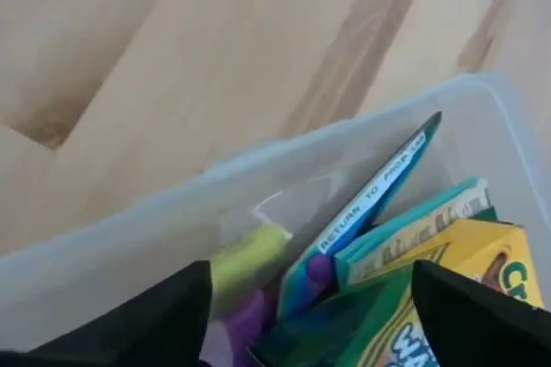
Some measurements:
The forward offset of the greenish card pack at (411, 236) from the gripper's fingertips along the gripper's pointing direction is 3 centimetres.
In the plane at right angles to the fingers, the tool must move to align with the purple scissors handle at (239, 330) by 2 centimetres to the left and 2 centimetres down.
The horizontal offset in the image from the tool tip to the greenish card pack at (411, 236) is 4 centimetres to the right.
